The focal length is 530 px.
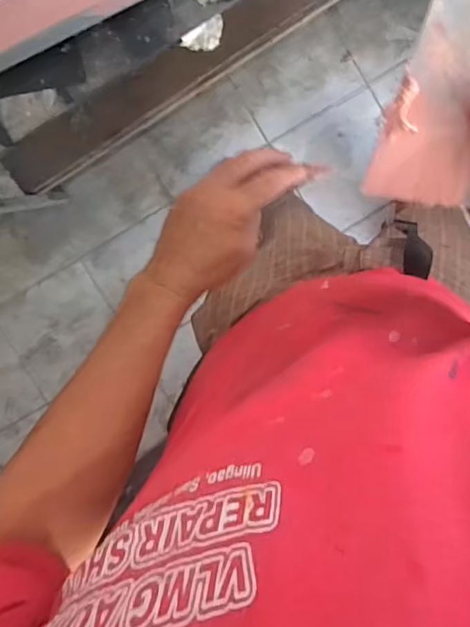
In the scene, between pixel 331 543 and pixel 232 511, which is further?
pixel 232 511

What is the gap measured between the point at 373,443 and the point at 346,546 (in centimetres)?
5.8

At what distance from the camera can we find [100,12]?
69.2 centimetres

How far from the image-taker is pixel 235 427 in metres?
0.321

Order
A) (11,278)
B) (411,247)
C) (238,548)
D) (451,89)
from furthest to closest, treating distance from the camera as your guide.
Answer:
(11,278) → (411,247) → (451,89) → (238,548)

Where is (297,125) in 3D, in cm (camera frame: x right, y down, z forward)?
(16.8, -50.5, 131.9)

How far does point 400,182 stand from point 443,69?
0.240 feet

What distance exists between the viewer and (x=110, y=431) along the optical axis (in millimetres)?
451

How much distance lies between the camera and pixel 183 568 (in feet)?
0.808

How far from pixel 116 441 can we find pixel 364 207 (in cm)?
105.5

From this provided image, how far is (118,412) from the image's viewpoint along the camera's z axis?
45.4cm

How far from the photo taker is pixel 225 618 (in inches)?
8.80

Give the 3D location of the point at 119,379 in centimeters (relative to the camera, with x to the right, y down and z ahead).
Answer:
(-8.6, 4.3, 45.6)

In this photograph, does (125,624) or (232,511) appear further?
(232,511)

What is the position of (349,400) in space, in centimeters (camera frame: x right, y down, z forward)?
(6.8, 4.5, 31.7)

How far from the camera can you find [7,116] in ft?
2.644

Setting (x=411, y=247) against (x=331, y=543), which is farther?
(x=411, y=247)

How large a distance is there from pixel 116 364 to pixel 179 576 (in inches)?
9.21

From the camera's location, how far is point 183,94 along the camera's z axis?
1.301 meters

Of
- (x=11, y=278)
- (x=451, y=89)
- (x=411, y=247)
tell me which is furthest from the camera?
(x=11, y=278)

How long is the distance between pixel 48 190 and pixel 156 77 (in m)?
0.397

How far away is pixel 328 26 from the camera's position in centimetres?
122.7

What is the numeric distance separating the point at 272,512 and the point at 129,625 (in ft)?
0.212
